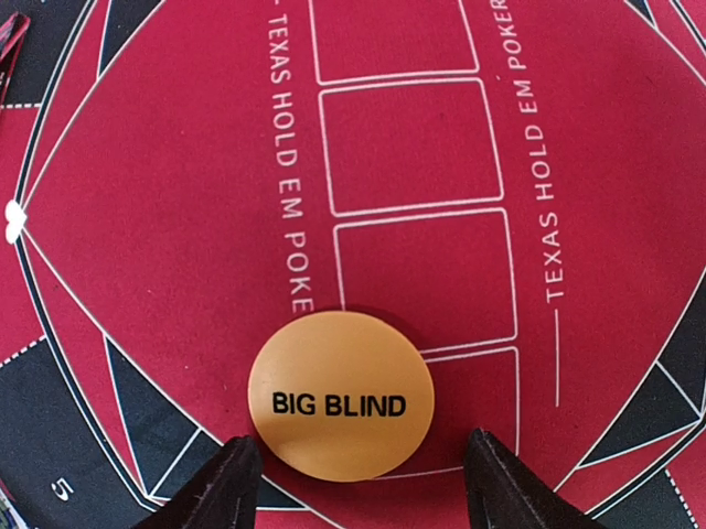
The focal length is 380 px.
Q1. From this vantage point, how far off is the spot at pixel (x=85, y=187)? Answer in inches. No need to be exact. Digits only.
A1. 4

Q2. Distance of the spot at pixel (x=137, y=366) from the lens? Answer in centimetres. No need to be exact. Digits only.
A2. 10

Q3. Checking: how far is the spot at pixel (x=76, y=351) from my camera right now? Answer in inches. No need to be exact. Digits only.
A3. 4

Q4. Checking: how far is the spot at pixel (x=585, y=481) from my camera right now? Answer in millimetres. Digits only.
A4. 92

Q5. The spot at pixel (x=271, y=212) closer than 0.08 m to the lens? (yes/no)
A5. no

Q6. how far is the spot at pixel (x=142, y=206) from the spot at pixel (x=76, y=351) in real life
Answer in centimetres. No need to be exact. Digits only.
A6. 6

